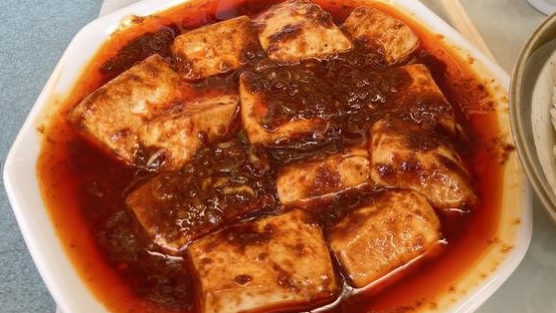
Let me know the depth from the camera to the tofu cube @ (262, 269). 308 mm
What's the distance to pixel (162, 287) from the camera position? 310 mm
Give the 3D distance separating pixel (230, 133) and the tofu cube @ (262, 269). 64 mm
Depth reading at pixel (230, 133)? 352 mm
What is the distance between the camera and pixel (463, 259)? 321 mm
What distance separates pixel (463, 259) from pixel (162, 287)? 107 mm
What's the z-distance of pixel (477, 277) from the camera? 312 mm
